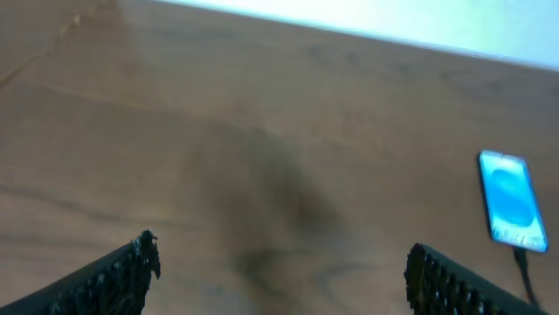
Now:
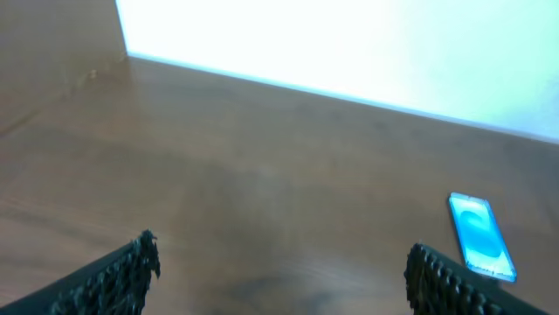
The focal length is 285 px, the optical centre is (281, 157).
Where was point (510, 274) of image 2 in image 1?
[541, 244]
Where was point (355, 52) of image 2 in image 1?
out of view
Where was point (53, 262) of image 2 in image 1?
[57, 237]
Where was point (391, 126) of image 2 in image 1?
[418, 69]
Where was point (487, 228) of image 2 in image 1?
[520, 192]
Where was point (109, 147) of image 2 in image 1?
[103, 108]
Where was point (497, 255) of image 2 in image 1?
[528, 224]
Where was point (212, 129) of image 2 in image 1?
[213, 80]
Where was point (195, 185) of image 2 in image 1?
[196, 148]
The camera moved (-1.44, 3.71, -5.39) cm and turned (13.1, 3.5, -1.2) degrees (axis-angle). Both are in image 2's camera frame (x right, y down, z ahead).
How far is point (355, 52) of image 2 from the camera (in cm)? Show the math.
In image 1: out of view, so can't triangulate
Depth ≈ 70.2 cm
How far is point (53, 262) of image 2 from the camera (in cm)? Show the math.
In image 1: (57, 237)
Lens distortion: small
With the camera's turn undone = (57, 237) rotated by (-13.1, -3.5, 1.2) degrees = (0, 315)
Parallax in x = 0 - 53 = -53 px
Pixels from centre = 0 - 281 = -281 px
Depth = (focal length * move right - pixels from centre * move ahead) / parallax = (285 * (-1.44) - (-281) * (-5.39)) / (-53) = (-410.4 - 1514.59) / (-53) = -1924.99 / (-53) = 36.3 cm
